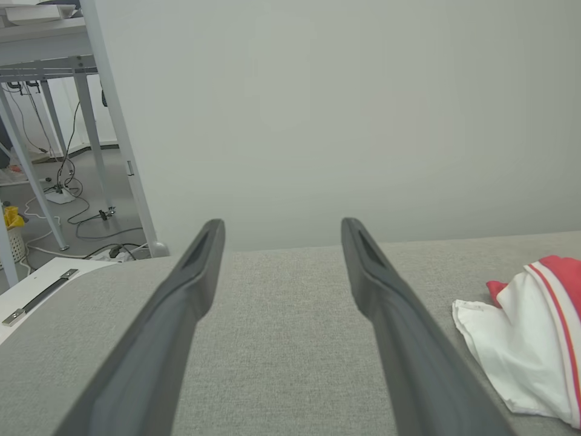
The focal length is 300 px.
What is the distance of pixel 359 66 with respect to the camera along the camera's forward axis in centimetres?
53.4

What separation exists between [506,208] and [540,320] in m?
0.484

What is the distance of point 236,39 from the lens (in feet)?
1.683

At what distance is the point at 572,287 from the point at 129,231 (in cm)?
144.2

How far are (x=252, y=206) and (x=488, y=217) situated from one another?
0.525 m

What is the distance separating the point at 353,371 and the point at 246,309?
13.2 centimetres

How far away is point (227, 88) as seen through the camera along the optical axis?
1.809 ft

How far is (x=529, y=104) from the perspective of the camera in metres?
0.562

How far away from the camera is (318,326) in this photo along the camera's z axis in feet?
1.020

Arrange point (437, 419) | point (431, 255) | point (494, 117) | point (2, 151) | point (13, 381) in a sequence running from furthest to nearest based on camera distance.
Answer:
point (2, 151), point (494, 117), point (431, 255), point (13, 381), point (437, 419)

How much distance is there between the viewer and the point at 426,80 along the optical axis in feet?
1.786

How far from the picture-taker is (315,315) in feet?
1.065

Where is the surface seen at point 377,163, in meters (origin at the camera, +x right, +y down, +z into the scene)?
(0.179, -0.114, 0.620)

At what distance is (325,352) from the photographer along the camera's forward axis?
0.283m

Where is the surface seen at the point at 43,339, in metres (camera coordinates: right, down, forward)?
(-0.286, 0.142, 0.319)

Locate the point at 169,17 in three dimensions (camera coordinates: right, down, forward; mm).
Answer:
(-215, -358, 495)

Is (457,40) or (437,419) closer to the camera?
(437,419)

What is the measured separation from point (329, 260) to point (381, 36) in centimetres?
40.1

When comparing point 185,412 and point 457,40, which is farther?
point 457,40

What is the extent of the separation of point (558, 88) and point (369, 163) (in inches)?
14.32

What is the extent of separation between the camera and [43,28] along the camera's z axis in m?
0.560

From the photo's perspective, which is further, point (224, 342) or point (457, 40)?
point (457, 40)

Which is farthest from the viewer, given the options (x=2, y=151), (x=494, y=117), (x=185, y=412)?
(x=2, y=151)
